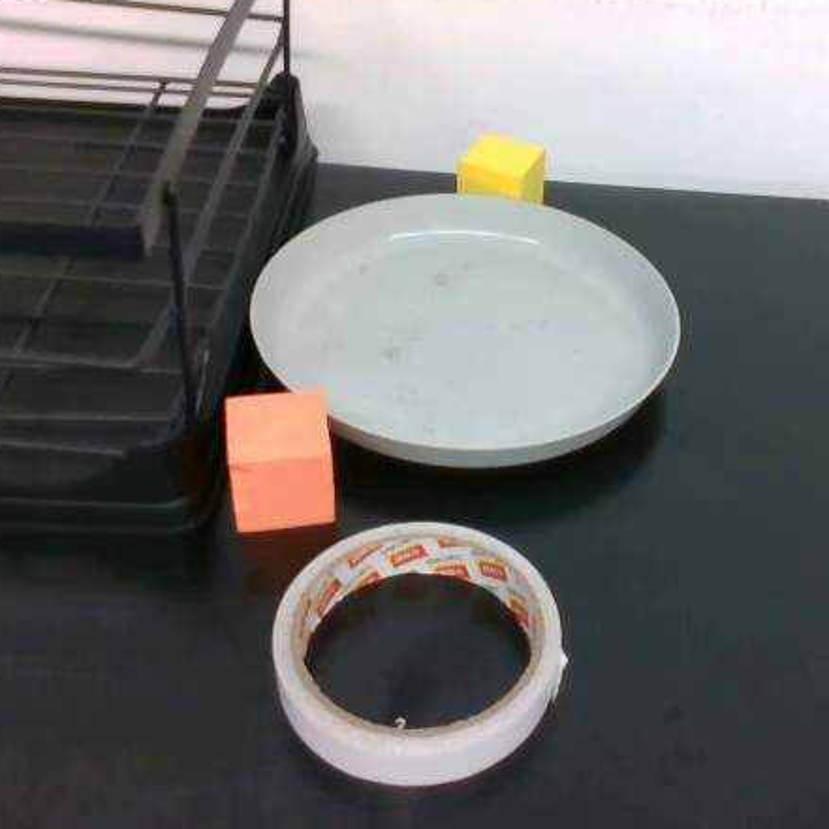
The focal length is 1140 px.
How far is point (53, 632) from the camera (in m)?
0.398
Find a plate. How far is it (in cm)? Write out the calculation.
Position in the image: (469, 329)
Opposite edges: (252, 331), (679, 331)
Apparent size = 679 - 252 = 427 px
True size ≈ 19.9 cm
Distance from the camera = focal length × true size / apparent size = 1140 × 19.9 / 427 = 53.1 cm
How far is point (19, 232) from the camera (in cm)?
35.7
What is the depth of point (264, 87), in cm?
65.2
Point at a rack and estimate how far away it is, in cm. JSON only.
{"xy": [89, 314], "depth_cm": 51.9}
